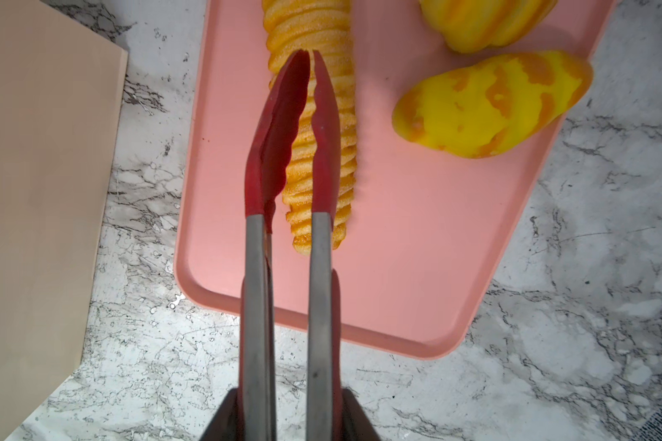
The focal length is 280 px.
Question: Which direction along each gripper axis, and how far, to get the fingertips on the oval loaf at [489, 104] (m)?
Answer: The TCP reaches the oval loaf at [489, 104] after a tool-frame translation of 0.131 m to the right, 0.081 m up and 0.139 m forward.

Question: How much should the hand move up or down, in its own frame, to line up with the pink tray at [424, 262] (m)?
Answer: The up/down offset of the pink tray at [424, 262] from the tool axis, in the gripper's frame, is 0.039 m down.

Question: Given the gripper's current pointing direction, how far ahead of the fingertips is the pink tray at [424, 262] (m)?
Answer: Around 0.154 m to go.

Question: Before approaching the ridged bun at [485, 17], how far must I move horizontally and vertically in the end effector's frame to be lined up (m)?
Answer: To center the ridged bun at [485, 17] on the tool axis, the gripper moves 0.121 m to the right and 0.125 m up.

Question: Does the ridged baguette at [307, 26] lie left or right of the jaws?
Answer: Right.

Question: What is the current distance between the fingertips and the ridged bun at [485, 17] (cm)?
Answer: Around 22.9 cm to the ridged bun at [485, 17].

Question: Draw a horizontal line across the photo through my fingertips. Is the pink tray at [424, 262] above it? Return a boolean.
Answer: True.

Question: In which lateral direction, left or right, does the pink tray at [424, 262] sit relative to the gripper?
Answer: Right for the pink tray at [424, 262].

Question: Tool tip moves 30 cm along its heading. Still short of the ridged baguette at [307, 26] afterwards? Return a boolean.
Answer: false

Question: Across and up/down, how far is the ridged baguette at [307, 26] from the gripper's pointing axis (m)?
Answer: Aligning the claw with the ridged baguette at [307, 26] in the gripper frame takes 0.014 m to the right and 0.122 m up.

